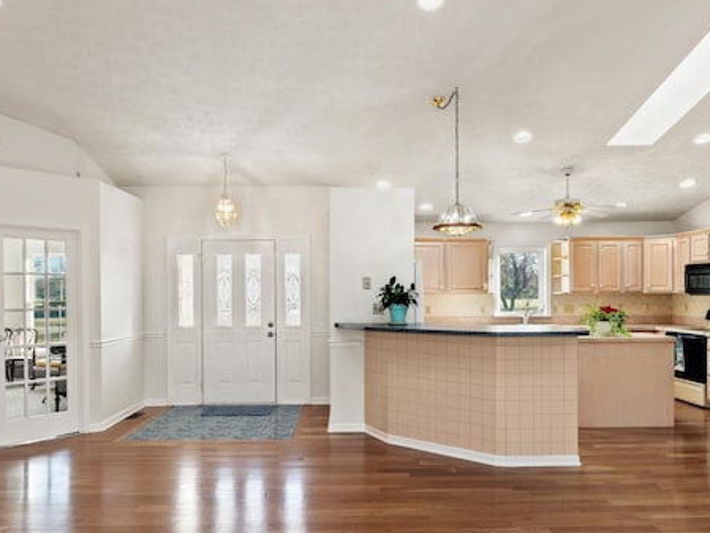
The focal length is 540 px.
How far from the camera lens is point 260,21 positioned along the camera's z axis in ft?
12.5

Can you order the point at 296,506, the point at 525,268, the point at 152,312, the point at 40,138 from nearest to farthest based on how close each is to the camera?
1. the point at 296,506
2. the point at 40,138
3. the point at 152,312
4. the point at 525,268

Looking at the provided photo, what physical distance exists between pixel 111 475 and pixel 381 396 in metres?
2.39

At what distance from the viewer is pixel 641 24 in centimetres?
400

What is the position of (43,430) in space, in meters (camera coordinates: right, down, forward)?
(-2.99, 1.57, 5.33)

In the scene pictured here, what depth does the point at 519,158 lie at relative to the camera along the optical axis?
6109mm

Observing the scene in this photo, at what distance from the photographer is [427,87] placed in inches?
184

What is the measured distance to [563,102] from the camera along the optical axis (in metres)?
4.98

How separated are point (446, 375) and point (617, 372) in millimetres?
2117

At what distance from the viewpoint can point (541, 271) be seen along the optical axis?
841 cm

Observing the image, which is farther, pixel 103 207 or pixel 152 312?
pixel 152 312

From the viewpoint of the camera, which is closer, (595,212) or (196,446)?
(196,446)

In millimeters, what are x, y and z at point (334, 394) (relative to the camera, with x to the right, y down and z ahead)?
(-207, 1290, 5587)

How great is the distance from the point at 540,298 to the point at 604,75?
174 inches

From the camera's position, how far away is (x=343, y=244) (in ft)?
18.6

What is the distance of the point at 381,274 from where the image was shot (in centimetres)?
570

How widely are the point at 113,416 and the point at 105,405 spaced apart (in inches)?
8.3

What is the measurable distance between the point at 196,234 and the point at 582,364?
4.70 m

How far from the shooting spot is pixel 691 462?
14.9 feet

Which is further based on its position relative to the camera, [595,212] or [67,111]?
[595,212]

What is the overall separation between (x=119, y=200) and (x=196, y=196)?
984mm

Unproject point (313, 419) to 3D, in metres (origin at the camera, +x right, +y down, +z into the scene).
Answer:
(-0.44, 1.66, 6.00)

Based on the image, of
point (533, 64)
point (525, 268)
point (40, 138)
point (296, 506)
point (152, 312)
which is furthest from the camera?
point (525, 268)
